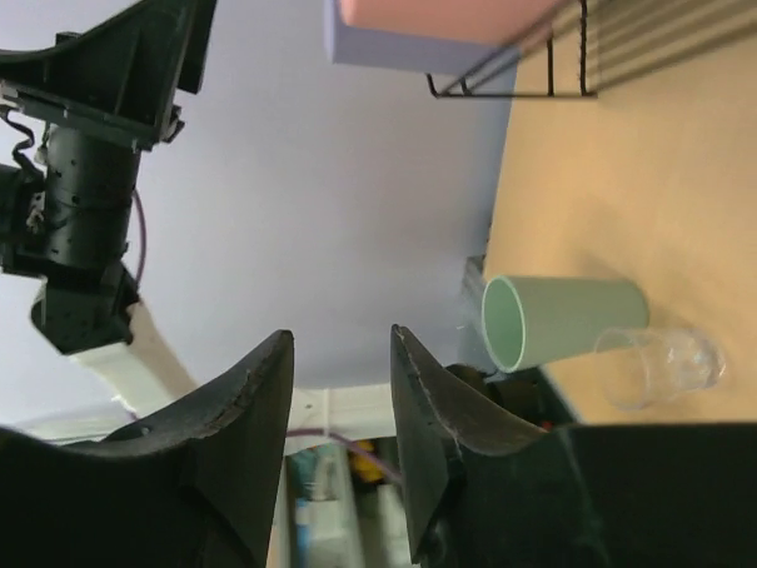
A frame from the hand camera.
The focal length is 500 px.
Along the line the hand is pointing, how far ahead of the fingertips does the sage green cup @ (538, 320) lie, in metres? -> Still 0.147 m.
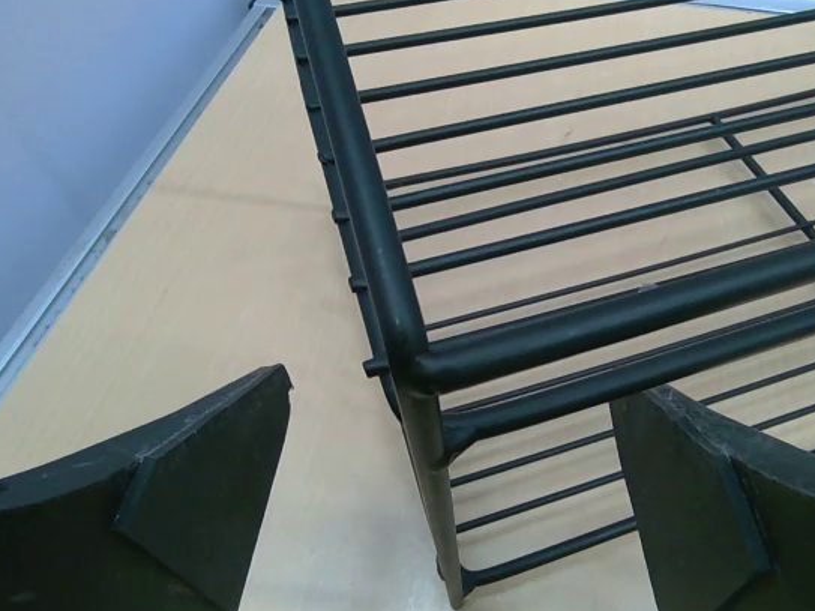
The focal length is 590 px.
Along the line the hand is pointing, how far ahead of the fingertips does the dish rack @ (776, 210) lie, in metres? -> Still 0.146 m.
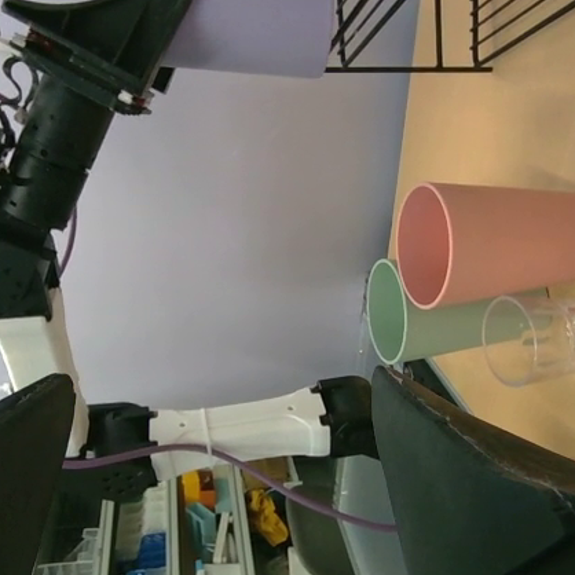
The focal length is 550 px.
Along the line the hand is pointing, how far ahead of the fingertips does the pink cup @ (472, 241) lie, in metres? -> Still 0.161 m.
